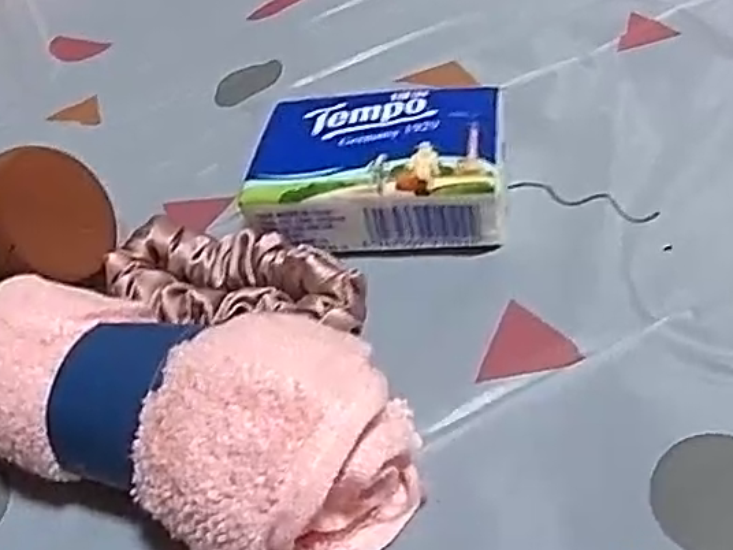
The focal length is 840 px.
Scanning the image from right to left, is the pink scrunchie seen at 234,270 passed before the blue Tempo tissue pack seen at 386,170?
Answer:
No
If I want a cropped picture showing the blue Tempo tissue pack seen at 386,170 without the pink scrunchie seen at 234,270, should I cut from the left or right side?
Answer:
Left
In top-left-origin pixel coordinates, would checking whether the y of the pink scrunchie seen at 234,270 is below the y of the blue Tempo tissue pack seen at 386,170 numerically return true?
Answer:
No
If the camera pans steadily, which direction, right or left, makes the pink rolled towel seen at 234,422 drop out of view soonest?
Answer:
Right
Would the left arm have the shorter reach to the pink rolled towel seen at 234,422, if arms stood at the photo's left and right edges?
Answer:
Yes
